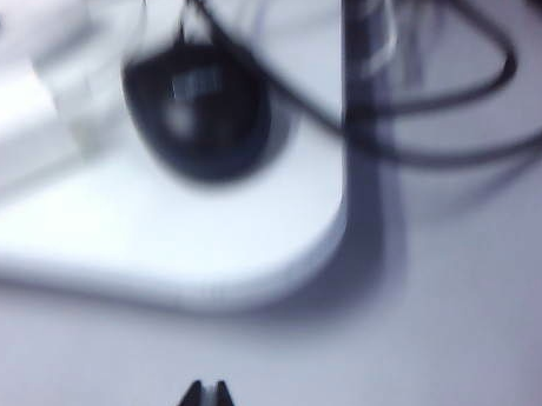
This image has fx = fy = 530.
From where the camera stands, is point (440, 125) or point (477, 357) closer?
That's point (477, 357).
depth from camera for point (232, 124)
It's roughly 208 millimeters from the lens.
Tell me how far into the scene point (494, 175) sits, measured from the camera.
Estimated at 291 millimeters.
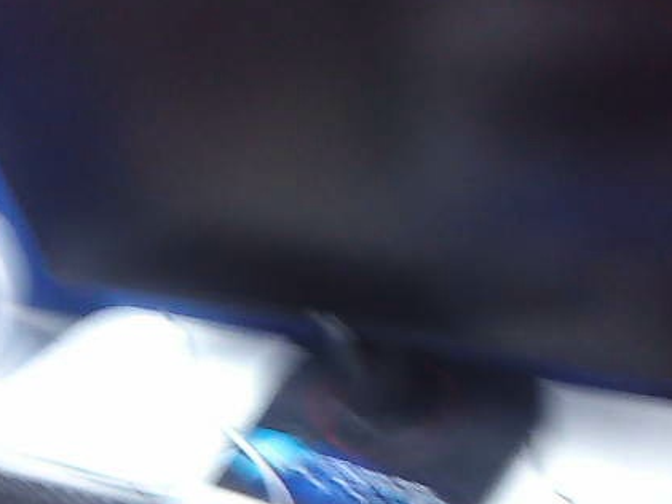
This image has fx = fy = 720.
From where the camera stands, is point (543, 498) or point (525, 366) closer?
That's point (543, 498).
depth from camera for point (179, 498)
It's roughly 586 millimeters from the lens.
Tell me how far into the scene point (524, 332) sits, measured from the camera.
Estimated at 456 millimeters.
